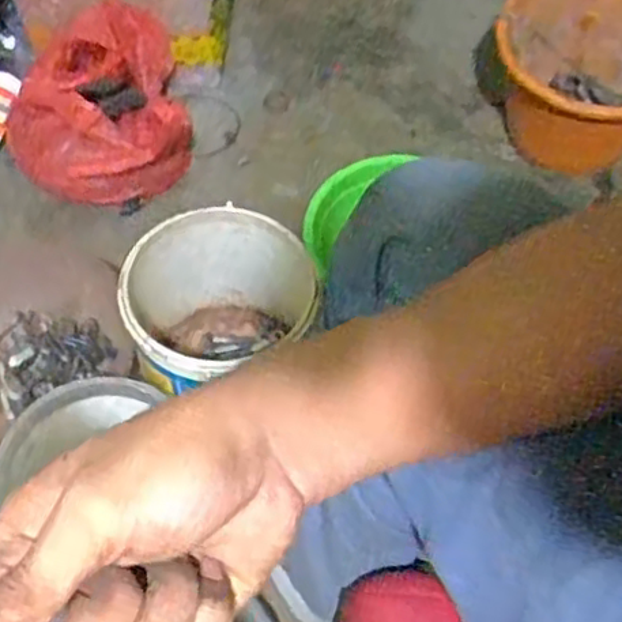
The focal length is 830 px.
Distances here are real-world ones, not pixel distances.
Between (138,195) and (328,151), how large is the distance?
23.7 centimetres

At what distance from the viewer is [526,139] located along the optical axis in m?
1.083

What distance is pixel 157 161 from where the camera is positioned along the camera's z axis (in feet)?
3.212

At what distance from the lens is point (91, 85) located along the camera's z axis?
96.9 centimetres

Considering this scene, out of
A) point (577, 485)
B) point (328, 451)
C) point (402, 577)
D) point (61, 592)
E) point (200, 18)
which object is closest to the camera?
point (61, 592)

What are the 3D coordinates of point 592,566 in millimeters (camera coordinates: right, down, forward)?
(154, 140, 449)

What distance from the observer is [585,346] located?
396mm

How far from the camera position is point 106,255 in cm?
106.6

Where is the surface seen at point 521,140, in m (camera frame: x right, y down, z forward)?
(0.272, -0.218, 1.085)

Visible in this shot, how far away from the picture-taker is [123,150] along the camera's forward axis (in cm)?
96.2

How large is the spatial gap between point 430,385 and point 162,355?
43.7cm

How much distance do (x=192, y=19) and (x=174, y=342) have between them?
1.350 feet

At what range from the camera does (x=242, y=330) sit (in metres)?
0.935

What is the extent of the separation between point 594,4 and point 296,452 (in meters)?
0.918

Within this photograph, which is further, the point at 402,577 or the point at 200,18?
the point at 200,18

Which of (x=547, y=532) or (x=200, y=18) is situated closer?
(x=547, y=532)

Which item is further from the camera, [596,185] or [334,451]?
[596,185]

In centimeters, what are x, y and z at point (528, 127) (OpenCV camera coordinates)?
(27.8, -23.3, 107.5)

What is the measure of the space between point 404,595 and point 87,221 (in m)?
0.661

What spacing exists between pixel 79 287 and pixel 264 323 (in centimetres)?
21.2

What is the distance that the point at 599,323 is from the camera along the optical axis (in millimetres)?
391

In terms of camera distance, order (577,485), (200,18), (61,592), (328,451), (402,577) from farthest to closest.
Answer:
(200,18) → (402,577) → (577,485) → (328,451) → (61,592)

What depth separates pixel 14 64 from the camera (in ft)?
3.657
